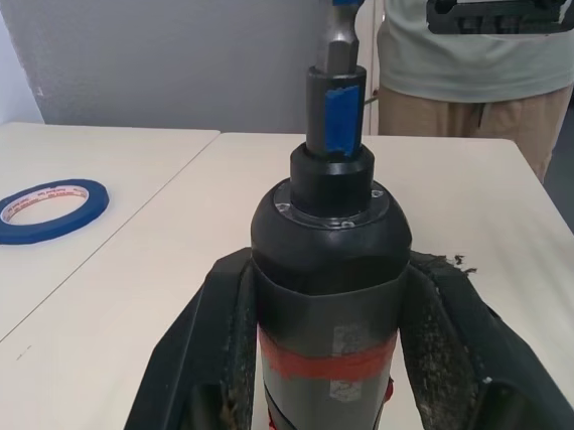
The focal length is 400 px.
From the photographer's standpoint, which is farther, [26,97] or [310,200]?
[26,97]

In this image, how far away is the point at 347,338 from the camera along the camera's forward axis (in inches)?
3.10

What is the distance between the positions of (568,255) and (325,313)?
1.012 ft

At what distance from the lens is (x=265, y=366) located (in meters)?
0.095

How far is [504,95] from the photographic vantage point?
80.2cm

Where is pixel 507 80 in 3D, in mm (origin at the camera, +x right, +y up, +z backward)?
(440, 271, -784)

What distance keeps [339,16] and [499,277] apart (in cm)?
27.1

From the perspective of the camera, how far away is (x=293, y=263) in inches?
2.88

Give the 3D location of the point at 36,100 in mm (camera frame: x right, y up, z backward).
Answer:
(-516, 237, -822)

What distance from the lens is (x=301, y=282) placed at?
0.242 feet

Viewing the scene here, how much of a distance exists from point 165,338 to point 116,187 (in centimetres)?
42.2

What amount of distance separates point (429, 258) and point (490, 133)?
894 millimetres

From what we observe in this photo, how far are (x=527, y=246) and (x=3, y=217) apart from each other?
49.0cm

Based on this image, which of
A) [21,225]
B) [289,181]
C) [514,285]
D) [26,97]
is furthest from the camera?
[26,97]

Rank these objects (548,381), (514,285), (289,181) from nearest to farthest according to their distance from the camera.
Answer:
(548,381) → (289,181) → (514,285)

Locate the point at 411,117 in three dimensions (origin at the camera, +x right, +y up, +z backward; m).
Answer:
(0.270, 0.212, -0.857)

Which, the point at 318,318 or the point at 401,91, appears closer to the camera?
the point at 318,318

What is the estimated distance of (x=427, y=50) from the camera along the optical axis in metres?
0.787

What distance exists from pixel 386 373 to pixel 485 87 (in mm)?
857

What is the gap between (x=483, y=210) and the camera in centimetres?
36.1

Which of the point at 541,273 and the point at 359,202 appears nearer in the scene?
the point at 359,202

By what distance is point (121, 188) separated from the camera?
44.7 centimetres

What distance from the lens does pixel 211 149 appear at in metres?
0.535
